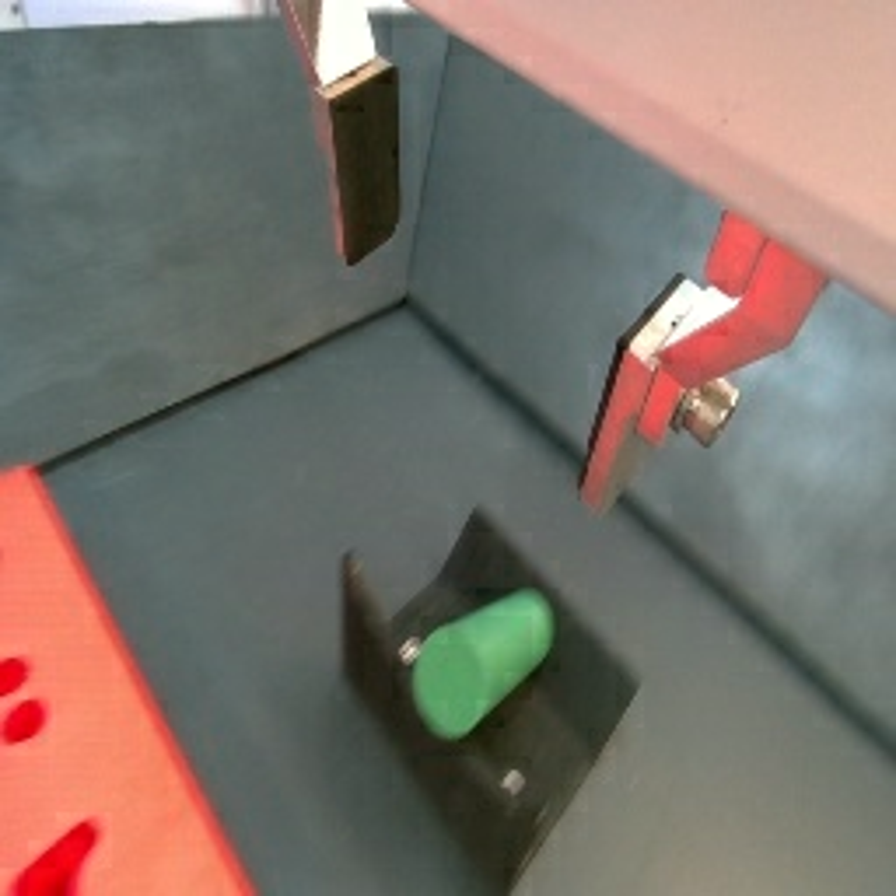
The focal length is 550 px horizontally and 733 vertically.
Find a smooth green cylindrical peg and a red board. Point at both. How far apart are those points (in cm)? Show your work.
Smooth green cylindrical peg: at (474, 659), depth ≈ 21.9 cm
Red board: at (99, 796), depth ≈ 20.7 cm
Offset in the image plane ≈ 14.8 cm
Depth offset = 21.9 - 20.7 = 1.2 cm
Straight-line distance = sqrt(offset in the image plane^2 + depth offset^2) = sqrt(14.8^2 + 1.2^2) = 14.8 cm
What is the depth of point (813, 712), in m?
0.33
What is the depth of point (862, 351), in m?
0.36
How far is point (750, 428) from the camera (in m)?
0.38
